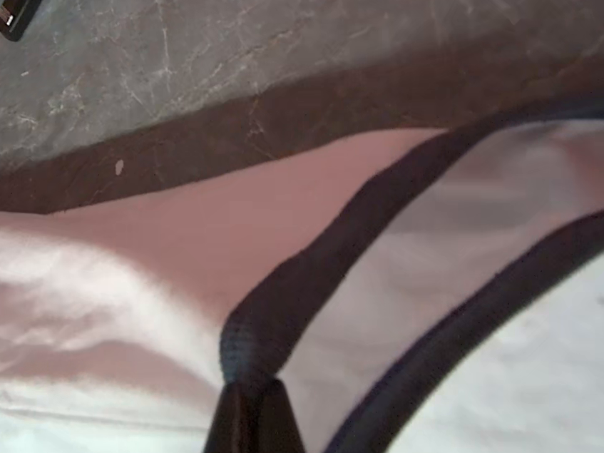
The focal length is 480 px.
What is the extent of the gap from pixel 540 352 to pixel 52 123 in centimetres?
24.9

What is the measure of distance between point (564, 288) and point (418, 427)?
64mm

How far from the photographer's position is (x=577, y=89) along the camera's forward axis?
0.166m

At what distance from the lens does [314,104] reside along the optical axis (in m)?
0.199

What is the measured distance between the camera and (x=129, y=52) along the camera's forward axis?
0.771ft

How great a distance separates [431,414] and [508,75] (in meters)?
0.111

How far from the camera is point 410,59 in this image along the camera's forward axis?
0.606 ft

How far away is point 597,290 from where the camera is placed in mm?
158

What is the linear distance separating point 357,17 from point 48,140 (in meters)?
0.183

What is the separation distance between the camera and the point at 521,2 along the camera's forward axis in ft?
0.560

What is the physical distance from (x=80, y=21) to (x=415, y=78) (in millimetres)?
190

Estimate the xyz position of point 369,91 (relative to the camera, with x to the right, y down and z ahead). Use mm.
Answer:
(26, -51, 190)

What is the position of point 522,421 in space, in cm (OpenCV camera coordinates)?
(6.6, 5.4, 17.0)

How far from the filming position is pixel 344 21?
0.193 m

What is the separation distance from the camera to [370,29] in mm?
190

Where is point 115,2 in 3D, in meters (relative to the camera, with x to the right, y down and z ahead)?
(-0.103, -0.115, 0.240)

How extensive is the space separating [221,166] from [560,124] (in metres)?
0.130

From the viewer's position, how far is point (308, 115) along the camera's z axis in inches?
7.86
